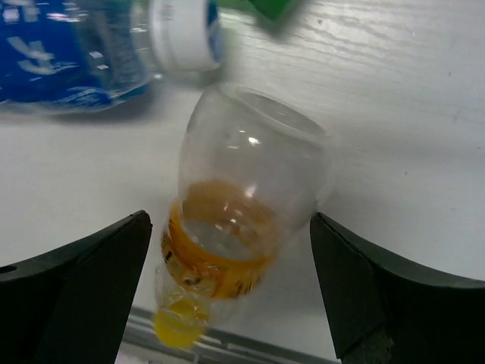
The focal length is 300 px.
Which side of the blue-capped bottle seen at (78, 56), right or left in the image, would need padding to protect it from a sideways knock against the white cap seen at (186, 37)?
right
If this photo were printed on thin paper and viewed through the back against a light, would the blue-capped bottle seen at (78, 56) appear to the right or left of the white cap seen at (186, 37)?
right
